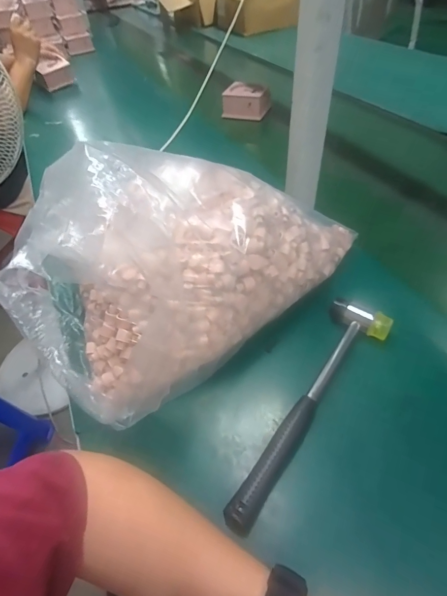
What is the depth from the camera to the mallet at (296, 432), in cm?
35.2
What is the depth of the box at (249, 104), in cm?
91.2
